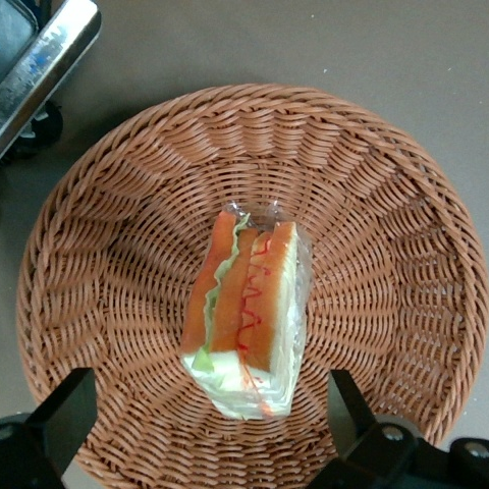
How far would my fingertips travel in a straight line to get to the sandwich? 34 mm.
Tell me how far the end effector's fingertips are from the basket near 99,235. 143 mm.
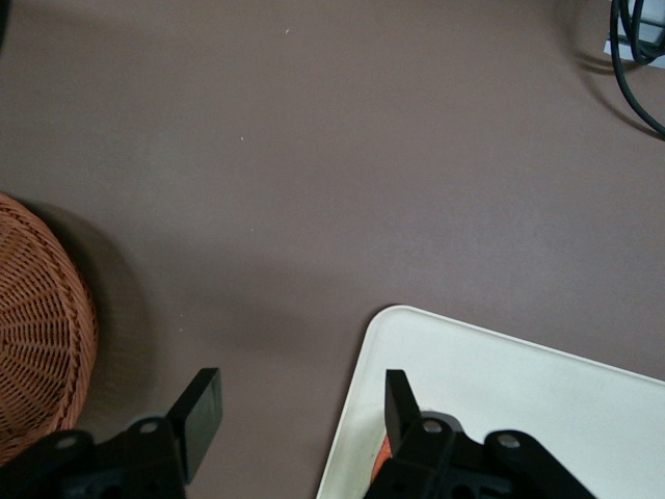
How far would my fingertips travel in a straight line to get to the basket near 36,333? 355 mm.
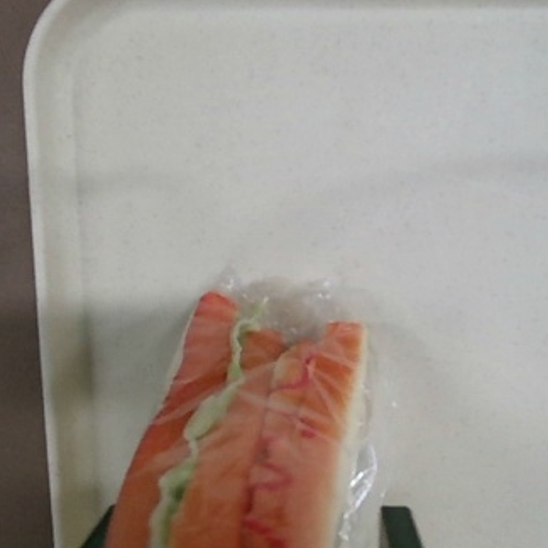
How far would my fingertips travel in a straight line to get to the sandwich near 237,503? 49 mm.
